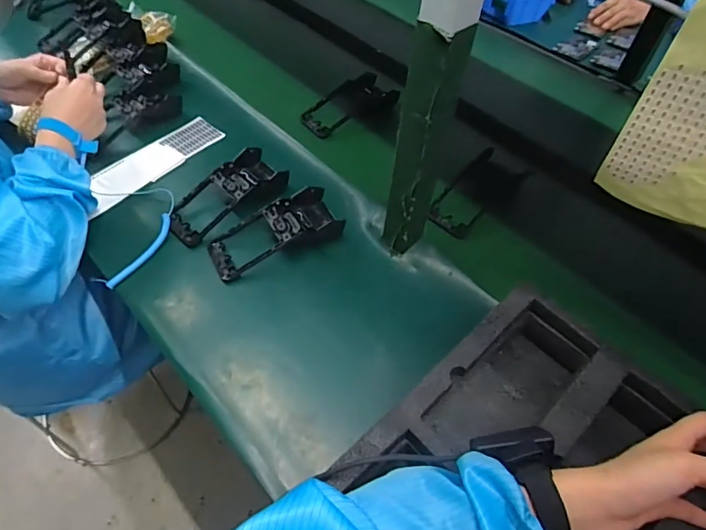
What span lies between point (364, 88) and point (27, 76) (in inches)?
21.24

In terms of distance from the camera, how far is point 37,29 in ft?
3.375

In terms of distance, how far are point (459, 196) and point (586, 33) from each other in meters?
0.745

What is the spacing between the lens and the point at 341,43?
47.49 inches

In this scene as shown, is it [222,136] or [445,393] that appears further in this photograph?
[222,136]

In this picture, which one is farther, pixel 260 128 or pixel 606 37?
pixel 606 37

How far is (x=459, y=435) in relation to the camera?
45.7 cm

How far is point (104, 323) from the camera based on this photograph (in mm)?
789

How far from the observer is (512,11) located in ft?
3.737

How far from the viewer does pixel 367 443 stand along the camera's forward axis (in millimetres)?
433

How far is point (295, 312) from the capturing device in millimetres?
611

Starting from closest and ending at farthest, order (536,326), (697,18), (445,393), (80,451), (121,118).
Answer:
(697,18) → (445,393) → (536,326) → (121,118) → (80,451)

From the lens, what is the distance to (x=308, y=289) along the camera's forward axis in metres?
0.625

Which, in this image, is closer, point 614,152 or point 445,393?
point 614,152

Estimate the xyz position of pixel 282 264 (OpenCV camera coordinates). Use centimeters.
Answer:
(-9.7, 0.0, 64.8)

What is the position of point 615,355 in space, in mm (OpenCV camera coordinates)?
(267, 92, 483)

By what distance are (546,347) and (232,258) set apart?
0.413m

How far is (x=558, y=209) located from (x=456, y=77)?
695mm

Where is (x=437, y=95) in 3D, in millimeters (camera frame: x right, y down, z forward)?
(83, -166, 464)

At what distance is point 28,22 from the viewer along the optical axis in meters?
1.015

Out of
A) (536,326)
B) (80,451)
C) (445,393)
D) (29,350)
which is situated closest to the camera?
(445,393)

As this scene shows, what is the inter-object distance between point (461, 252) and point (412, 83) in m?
0.269

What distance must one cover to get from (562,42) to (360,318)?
894mm
